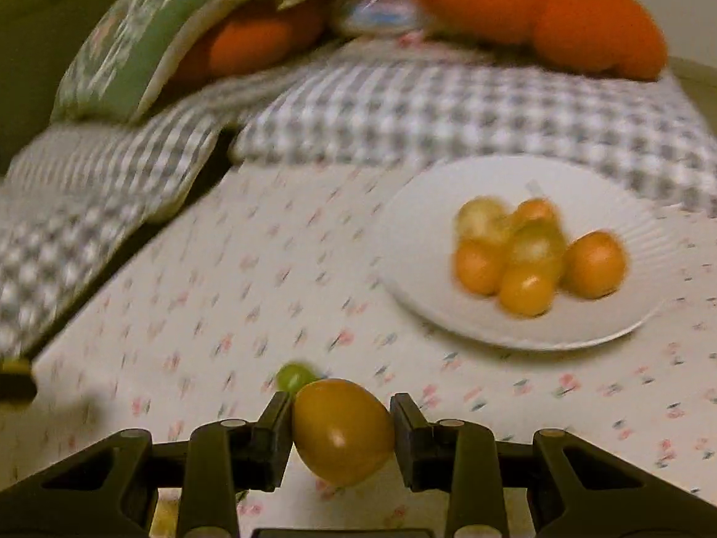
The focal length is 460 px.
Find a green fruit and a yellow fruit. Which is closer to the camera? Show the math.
Green fruit: pixel (288, 375), depth ≈ 26.9 cm
Yellow fruit: pixel (343, 428), depth ≈ 12.1 cm
Compare the depths: 12.1 < 26.9
Closer: yellow fruit
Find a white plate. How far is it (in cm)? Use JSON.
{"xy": [415, 227], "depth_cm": 33.0}
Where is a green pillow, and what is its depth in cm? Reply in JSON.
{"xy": [134, 49], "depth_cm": 48.9}
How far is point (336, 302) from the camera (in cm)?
33.6
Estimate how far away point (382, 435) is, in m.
0.124
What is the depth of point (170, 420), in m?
0.283
